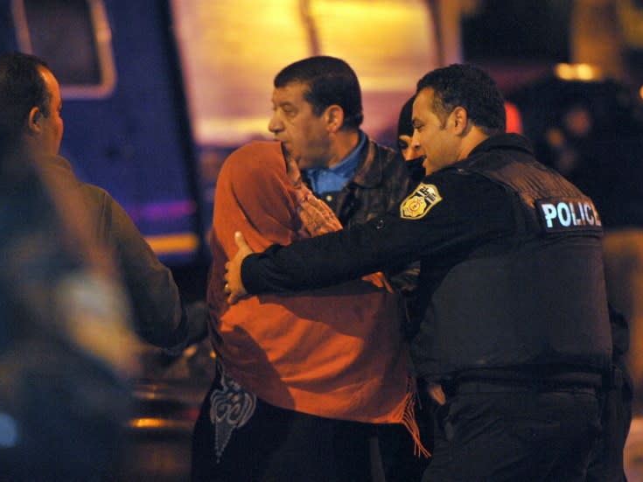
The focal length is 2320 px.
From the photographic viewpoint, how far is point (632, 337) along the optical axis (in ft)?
50.0

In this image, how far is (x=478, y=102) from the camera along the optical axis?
247 inches

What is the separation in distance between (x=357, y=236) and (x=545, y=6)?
2136 centimetres

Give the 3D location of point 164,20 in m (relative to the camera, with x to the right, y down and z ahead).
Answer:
(-1.01, -1.43, 15.05)

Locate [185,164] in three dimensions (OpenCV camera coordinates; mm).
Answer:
(-905, -505, 15422)

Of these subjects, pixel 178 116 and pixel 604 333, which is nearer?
pixel 604 333

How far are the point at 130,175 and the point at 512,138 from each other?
28.6 feet

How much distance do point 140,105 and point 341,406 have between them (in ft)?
28.8

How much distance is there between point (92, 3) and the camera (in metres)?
14.3

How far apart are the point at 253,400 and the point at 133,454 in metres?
0.47

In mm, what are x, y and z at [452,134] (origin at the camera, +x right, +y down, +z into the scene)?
(355, -288, 6281)

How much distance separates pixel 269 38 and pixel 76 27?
249 cm

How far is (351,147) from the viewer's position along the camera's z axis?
7.09 m

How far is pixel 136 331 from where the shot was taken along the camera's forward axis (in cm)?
621

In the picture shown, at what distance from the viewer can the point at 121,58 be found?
48.2ft

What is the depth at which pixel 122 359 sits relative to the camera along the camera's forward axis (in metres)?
4.61

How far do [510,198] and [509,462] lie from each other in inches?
26.1

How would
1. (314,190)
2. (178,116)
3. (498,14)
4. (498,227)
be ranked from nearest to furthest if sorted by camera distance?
(498,227)
(314,190)
(178,116)
(498,14)

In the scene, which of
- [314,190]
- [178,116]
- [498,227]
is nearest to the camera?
[498,227]

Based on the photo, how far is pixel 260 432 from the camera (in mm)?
6406

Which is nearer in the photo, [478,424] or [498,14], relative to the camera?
[478,424]

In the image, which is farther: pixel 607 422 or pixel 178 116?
pixel 178 116

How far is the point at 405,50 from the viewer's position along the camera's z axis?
18.7m
